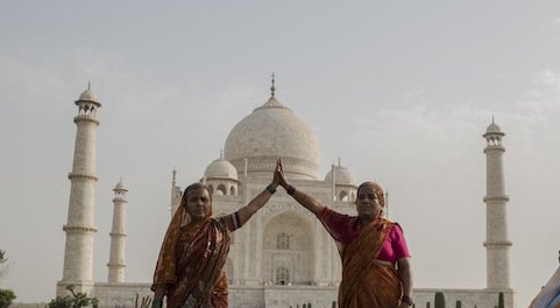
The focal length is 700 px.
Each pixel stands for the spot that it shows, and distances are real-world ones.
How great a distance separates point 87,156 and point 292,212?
8748 mm

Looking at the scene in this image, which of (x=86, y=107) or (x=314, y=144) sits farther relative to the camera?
(x=314, y=144)

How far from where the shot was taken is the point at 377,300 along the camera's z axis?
347cm

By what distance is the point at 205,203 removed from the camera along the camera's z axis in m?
3.76

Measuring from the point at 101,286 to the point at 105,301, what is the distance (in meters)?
0.56

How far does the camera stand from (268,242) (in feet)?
99.8

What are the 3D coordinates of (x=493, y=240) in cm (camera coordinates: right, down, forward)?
(832, 339, 2702)

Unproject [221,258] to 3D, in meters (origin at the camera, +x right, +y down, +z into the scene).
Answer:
(-0.30, 0.54, 3.66)

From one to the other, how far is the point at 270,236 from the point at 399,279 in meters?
27.1

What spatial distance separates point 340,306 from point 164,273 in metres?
0.93

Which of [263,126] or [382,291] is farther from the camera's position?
[263,126]

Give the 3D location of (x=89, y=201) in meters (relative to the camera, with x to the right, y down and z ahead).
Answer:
(-6.92, 1.72, 25.83)

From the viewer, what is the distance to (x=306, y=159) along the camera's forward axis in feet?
107

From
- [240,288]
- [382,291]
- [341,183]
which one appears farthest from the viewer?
[341,183]

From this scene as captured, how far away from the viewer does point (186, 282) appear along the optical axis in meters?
3.58

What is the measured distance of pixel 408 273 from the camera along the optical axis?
3596mm

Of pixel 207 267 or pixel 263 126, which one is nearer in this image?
pixel 207 267

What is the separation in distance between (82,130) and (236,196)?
21.5ft

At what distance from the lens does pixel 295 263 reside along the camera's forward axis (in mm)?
29996

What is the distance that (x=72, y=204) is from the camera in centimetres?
2576

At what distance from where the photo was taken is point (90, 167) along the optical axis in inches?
1030

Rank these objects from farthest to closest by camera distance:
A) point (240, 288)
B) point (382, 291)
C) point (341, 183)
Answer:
point (341, 183), point (240, 288), point (382, 291)

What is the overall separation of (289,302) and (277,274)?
180 inches
